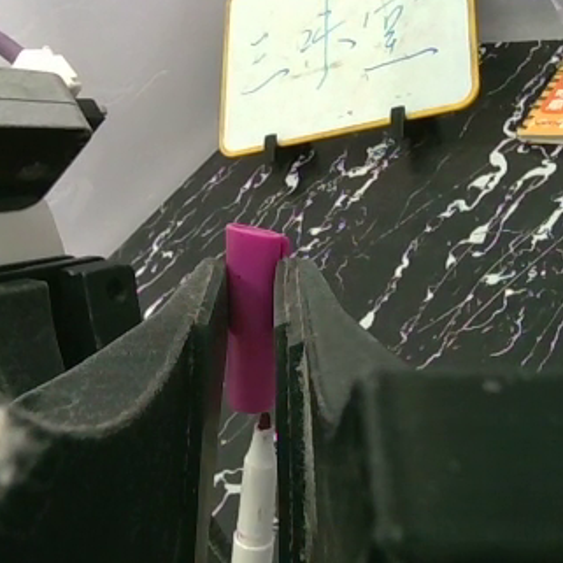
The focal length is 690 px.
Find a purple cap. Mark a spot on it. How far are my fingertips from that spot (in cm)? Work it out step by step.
Where the fingertips would meet: at (253, 272), depth ≈ 14.9 cm
Purple cap: at (251, 337), depth ≈ 15.0 cm
Forward = object depth − fingertip depth = 15.0 − 14.9 = 0.1 cm
Right of the fingertips ≈ 0.0 cm
Down from the fingertips ≈ 1.4 cm
Total distance = √(forward² + right² + down²) = √(0.1² + 0.0² + 1.4²) = 1.4 cm
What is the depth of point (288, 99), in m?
0.726
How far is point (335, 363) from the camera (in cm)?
8.6
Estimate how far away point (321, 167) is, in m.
0.698
